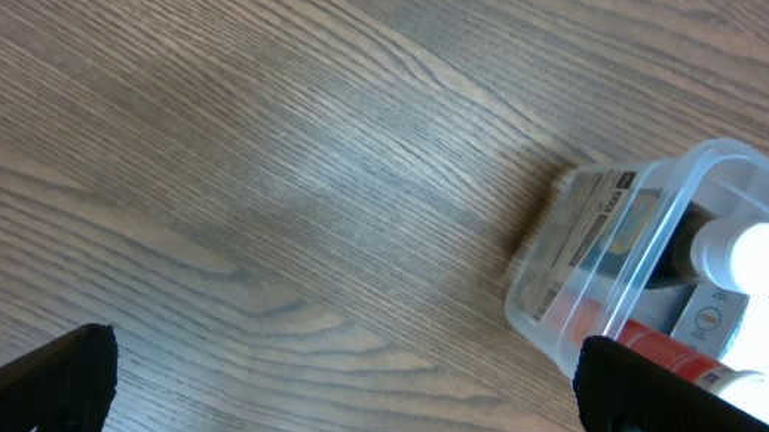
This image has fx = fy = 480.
required lateral move for the white ribbed cap @ (744, 253): Right.
the container @ (599, 241) L-R distance from jaws: Right 12.2 cm.
the container @ (599, 241) offset from the gripper tips along pointing direction: 12.3 cm.
camera-to-white ribbed cap @ (744, 253) distance: 18.6 cm.
